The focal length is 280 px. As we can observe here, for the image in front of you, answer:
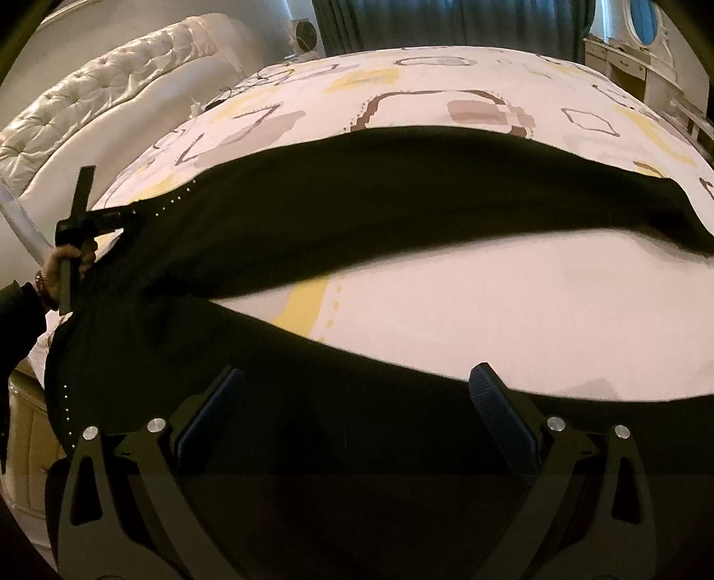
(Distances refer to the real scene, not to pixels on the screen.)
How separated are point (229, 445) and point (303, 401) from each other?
0.050 metres

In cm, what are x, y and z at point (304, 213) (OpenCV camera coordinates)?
(-4.4, -6.2, 21.8)

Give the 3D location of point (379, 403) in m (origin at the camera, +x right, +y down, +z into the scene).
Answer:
(0.010, 0.054, 0.122)

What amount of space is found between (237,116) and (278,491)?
0.796m

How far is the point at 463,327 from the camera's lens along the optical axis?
0.143m

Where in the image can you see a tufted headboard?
(111, 89)

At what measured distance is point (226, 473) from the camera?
10.6 cm

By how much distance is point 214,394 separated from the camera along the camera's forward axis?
85 mm

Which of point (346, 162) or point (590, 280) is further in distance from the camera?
point (346, 162)

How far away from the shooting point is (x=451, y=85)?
1.340 feet

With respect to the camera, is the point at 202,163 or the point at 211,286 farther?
the point at 202,163

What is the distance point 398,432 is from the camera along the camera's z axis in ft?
0.366

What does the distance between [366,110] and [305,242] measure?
0.309m

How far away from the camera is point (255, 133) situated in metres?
0.433

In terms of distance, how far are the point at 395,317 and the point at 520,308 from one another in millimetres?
75

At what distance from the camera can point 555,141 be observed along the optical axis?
0.245 metres

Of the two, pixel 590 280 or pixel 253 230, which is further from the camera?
pixel 253 230

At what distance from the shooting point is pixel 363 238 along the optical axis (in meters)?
0.191
